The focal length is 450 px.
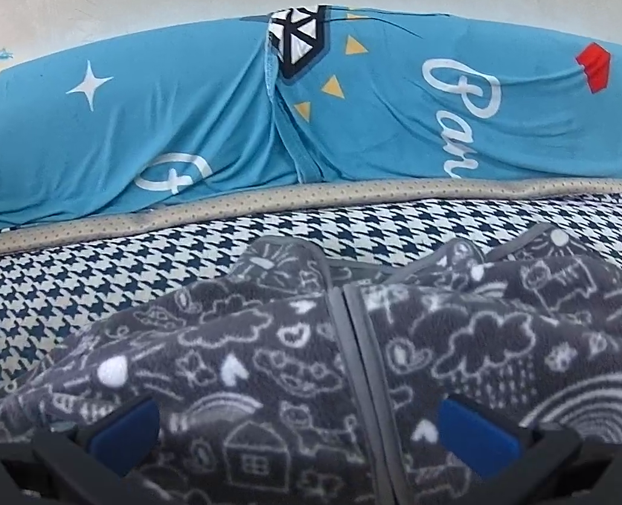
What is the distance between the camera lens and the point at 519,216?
1.284 feet

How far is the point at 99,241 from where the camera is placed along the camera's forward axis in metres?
0.399

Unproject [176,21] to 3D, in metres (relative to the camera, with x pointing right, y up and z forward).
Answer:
(-0.147, 0.262, 0.439)

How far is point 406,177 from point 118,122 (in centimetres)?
28.7

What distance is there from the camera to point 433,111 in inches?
16.23

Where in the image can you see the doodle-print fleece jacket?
(415, 349)

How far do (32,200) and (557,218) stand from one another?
1.751ft

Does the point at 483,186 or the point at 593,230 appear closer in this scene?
the point at 593,230

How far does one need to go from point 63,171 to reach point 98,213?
60 mm

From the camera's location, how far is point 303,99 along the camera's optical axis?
15.81 inches

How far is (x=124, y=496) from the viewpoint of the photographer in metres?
0.063

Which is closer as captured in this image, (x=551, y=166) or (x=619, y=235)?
(x=619, y=235)

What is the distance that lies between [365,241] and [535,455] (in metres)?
0.295

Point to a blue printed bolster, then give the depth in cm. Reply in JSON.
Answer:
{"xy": [235, 120], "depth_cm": 40.1}

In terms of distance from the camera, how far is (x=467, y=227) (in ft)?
1.238

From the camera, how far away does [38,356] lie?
0.280 metres

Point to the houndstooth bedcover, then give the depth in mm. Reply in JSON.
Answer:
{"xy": [54, 289], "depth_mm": 338}

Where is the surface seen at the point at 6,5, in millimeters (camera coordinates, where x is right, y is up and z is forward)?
(-360, 309, 386)

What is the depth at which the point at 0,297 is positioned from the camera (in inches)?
13.07
